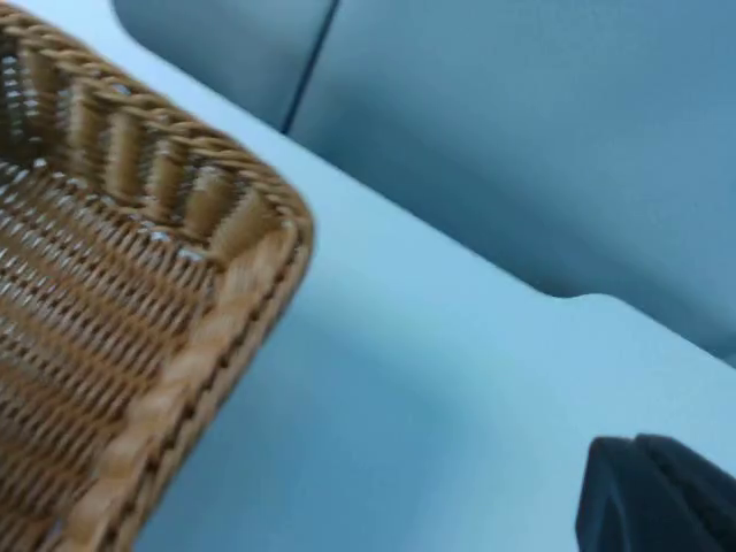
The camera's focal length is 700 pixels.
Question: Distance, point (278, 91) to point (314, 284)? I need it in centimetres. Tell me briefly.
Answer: ~16.4 cm

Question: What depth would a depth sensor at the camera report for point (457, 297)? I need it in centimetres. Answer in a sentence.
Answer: The camera is 48.4 cm from point (457, 297).

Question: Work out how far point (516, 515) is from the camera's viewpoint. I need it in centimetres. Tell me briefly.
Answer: Around 44.5 cm.

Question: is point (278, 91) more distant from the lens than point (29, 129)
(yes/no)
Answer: yes

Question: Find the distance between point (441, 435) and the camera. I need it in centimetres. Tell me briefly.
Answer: Close to 44.7 cm.

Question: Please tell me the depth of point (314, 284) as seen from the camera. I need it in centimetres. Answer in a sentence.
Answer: I'd estimate 45.3 cm.

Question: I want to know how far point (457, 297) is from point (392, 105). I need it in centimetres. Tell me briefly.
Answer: Around 14.0 cm.

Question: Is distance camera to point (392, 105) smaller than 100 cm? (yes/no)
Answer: yes

